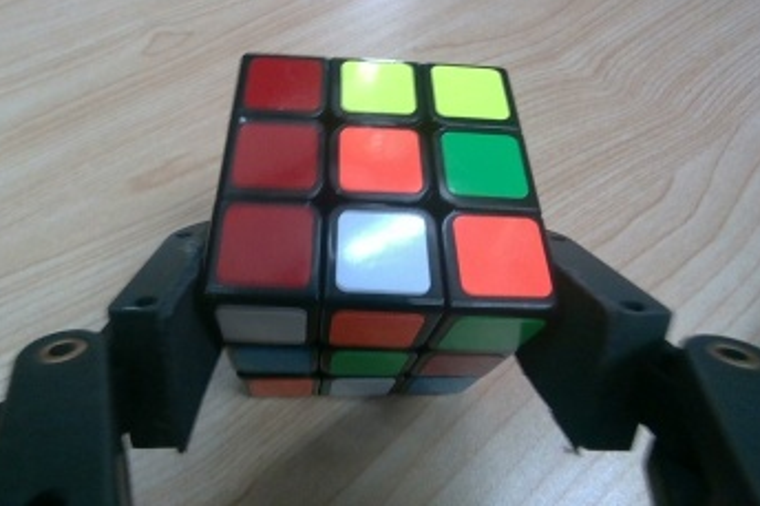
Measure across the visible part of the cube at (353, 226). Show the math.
Real size: about 5.1 cm
Opposite edges: (213, 226), (542, 226)
Size in pixels = 542 - 213 = 329 px
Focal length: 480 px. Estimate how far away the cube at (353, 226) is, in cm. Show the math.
Distance = focal length * real size / size in pixels = 480 * 5.1 / 329 = 7.4 cm
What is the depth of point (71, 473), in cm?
4.8
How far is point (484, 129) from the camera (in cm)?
8.1
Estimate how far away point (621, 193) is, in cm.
15.6
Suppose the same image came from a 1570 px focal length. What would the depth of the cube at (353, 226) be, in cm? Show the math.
Distance = focal length * real size / size in pixels = 1570 * 5.1 / 329 = 24.3 cm
